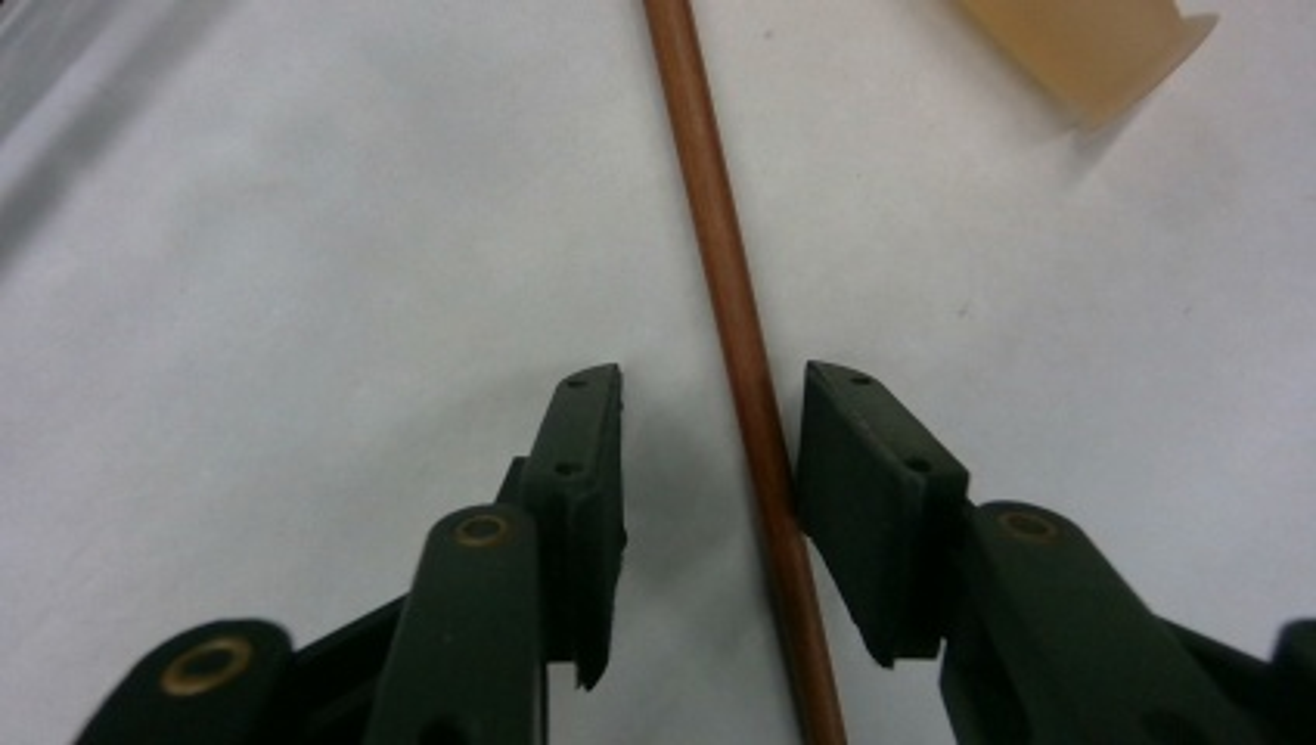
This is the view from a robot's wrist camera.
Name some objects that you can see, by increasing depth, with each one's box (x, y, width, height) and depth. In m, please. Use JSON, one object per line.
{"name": "beige plastic cup", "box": [962, 0, 255, 130], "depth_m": 0.105}
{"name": "brown wooden stick", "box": [646, 0, 198, 745], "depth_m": 0.110}

